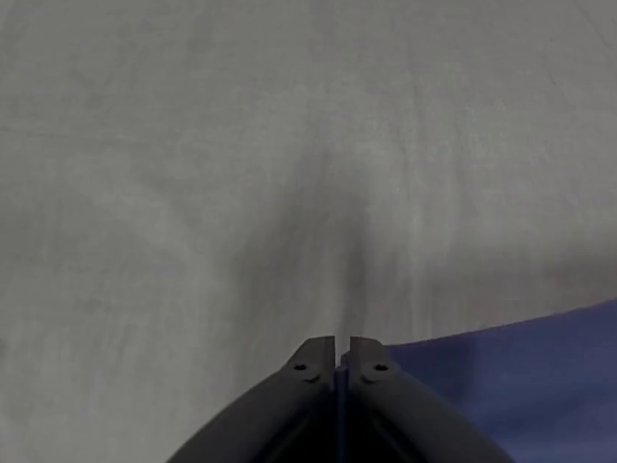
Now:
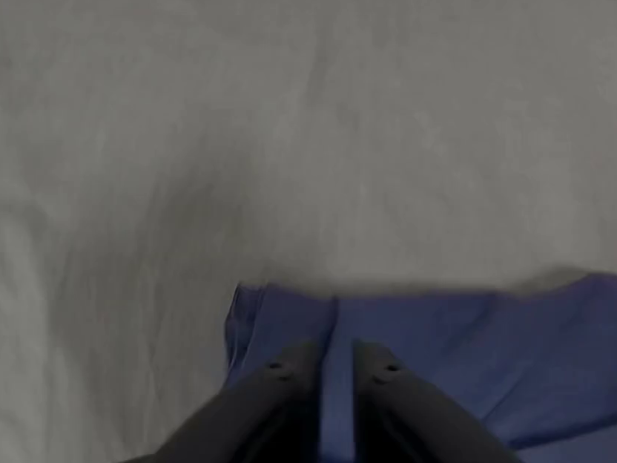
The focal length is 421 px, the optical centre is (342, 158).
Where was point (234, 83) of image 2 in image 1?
[246, 355]
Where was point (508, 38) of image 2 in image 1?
[600, 136]
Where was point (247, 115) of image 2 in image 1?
hidden
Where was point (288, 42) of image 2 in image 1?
[309, 266]
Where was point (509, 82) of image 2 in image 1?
[611, 216]
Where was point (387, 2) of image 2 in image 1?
[438, 140]
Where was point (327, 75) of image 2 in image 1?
[367, 308]
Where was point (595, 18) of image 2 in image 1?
out of view
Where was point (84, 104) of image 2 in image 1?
[82, 406]
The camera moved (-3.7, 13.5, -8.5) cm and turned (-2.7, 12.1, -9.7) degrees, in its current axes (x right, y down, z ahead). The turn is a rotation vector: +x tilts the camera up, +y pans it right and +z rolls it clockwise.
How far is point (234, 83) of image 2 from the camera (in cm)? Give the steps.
Same point in image 1: (246, 355)
Lens distortion: too large to triangulate
Estimated depth ≈ 28.1 cm
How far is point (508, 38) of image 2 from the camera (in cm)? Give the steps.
Same point in image 1: (600, 136)
Lens distortion: too large to triangulate
Estimated depth ≈ 44.9 cm
